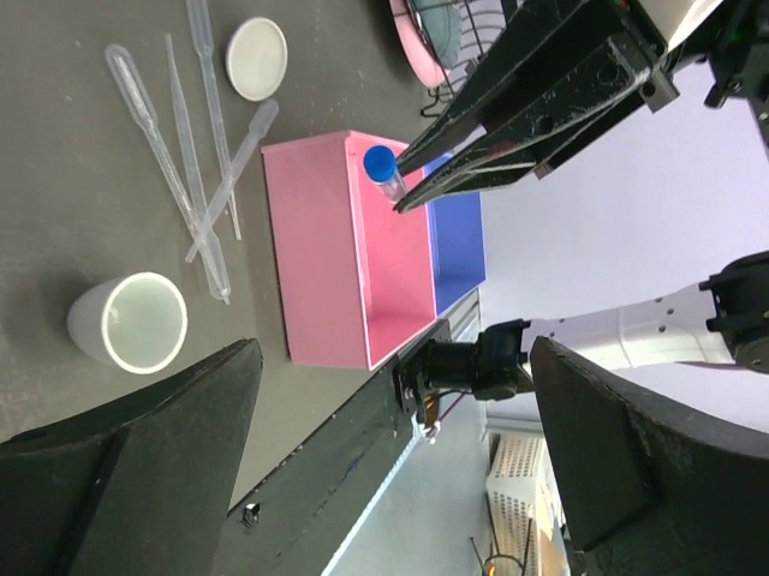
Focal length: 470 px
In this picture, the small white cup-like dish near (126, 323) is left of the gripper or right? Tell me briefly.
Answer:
Should be left.
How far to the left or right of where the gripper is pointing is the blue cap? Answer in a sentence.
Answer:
I'd say 0.6 cm to the left.
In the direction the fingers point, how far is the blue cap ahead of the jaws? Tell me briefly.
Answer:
7.3 cm along the approach axis.
